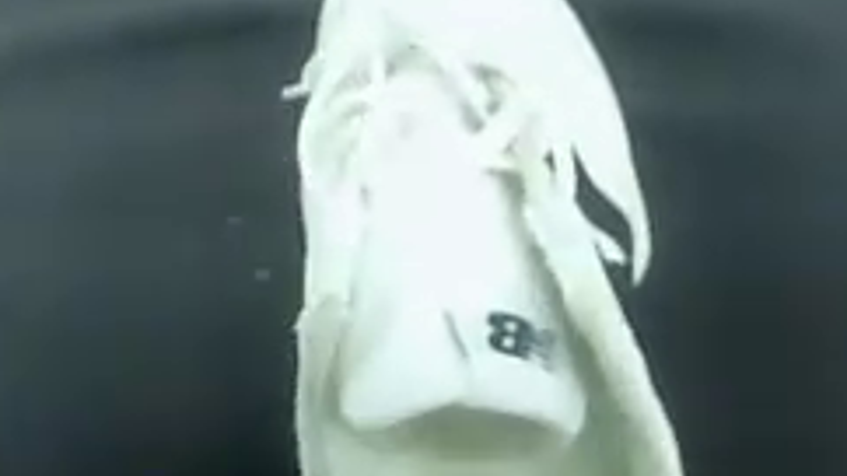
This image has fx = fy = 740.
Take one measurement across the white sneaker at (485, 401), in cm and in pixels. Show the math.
True span ≈ 7.2 cm
Endpoints: (299, 427), (649, 379)
Apparent span = √((649 − 299)² + (427 − 379)²) = 353 px
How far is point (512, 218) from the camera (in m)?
0.156
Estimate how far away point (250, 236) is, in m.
0.260
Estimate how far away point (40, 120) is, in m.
0.282
